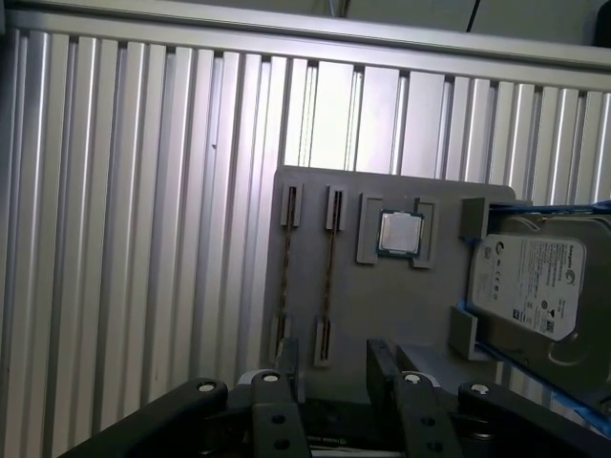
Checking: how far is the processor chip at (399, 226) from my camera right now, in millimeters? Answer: 306 millimeters.
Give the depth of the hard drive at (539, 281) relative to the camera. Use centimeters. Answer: 23.2 centimeters.
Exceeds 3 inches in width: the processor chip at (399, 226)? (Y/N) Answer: N.
